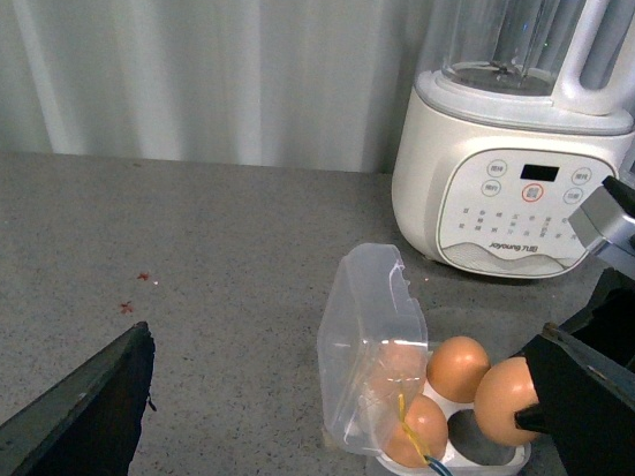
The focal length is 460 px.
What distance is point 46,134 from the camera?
67.1 cm

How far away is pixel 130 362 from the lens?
8.5cm

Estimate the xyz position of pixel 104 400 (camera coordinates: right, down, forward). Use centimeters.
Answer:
(-3.6, 2.8, 7.6)

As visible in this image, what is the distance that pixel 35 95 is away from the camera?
639 mm

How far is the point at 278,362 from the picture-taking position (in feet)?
1.190

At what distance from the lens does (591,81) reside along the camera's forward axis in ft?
1.347

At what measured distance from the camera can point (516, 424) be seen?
0.843 ft

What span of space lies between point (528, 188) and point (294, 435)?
28.2 centimetres

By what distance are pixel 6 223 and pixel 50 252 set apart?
0.095 meters

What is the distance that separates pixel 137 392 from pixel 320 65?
0.591 m

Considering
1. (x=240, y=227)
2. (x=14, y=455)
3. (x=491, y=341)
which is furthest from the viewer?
(x=240, y=227)

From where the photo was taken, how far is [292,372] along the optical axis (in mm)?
355

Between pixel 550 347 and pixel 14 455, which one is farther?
pixel 550 347

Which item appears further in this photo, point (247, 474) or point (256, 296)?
point (256, 296)

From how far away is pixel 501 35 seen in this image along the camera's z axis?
0.454 meters

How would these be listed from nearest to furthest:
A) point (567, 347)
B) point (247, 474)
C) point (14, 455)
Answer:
point (14, 455), point (567, 347), point (247, 474)

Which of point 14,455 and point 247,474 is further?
point 247,474

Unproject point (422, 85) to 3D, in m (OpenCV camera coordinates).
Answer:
(0.102, -0.148, 0.454)

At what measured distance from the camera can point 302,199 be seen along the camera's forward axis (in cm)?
62.2

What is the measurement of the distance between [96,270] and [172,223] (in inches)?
4.54

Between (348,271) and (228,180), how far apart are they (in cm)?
44.9

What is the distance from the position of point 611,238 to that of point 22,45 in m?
0.711

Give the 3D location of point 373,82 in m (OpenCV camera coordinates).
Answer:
(0.076, -0.210, 0.627)
